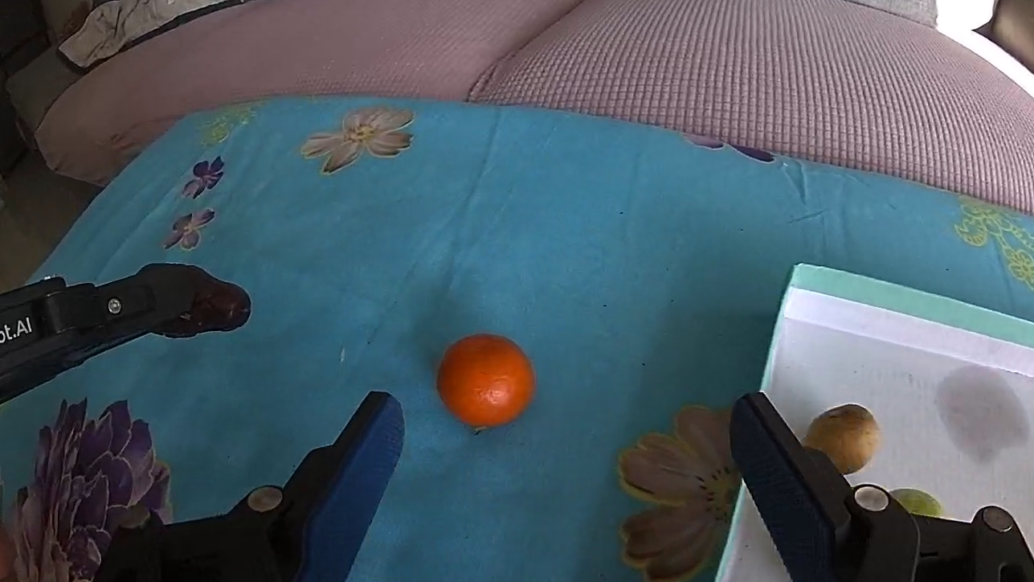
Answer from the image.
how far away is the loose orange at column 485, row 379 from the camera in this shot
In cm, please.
17 cm
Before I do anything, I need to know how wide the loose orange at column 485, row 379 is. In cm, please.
3 cm
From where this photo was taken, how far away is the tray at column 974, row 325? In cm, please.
16 cm
